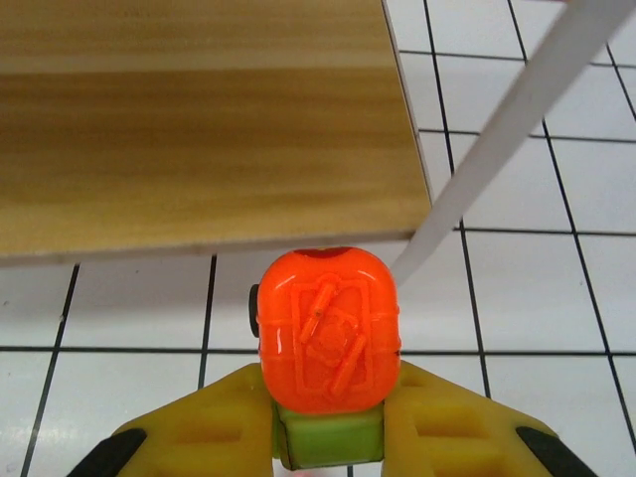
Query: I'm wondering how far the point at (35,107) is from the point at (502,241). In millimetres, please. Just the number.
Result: 320
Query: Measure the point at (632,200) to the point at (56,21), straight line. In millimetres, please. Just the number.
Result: 442
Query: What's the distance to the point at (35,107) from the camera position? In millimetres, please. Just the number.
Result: 149
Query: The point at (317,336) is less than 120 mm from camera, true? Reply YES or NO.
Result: YES
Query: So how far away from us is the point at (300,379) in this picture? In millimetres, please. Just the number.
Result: 65
